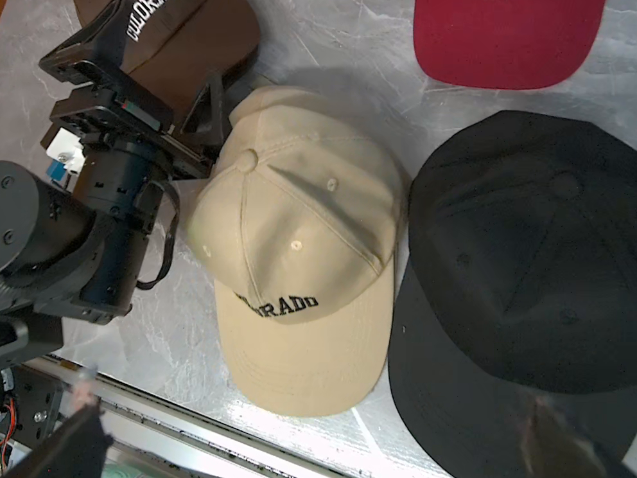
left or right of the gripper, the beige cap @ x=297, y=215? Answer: It's left for the beige cap @ x=297, y=215.
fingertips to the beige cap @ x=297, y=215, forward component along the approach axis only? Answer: Roughly 19.8 centimetres.
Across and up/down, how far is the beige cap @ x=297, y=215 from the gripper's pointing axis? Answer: Go 1.5 centimetres to the left and 6.5 centimetres down.
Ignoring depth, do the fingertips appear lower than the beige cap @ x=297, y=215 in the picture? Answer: Yes.
